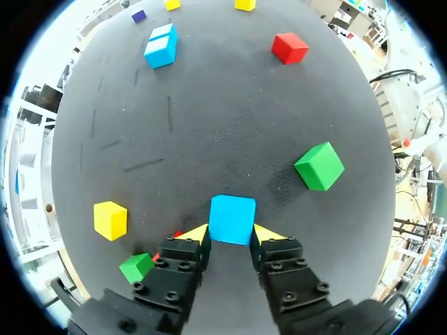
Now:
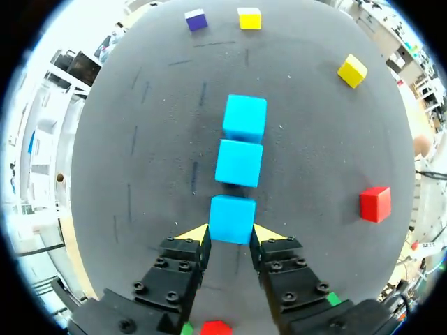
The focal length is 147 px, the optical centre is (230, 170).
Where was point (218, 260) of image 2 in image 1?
[153, 121]
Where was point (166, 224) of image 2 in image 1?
[116, 115]
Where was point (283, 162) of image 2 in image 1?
[192, 48]
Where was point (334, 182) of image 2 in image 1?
[237, 46]
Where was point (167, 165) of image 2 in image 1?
[121, 81]
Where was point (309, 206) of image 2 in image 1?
[219, 60]
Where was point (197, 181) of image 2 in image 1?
[138, 77]
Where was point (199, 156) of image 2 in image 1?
[140, 66]
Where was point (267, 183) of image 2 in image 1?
[182, 59]
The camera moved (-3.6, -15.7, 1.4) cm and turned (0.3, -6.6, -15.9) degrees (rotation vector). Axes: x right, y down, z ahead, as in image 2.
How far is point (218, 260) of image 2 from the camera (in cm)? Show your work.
Match in image 1: (153, 121)
Lens distortion: too large to triangulate
Depth by eye ≈ 12.6 cm
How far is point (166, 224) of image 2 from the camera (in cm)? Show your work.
Match in image 1: (116, 115)
Lens distortion: too large to triangulate
Depth by eye ≈ 13.4 cm
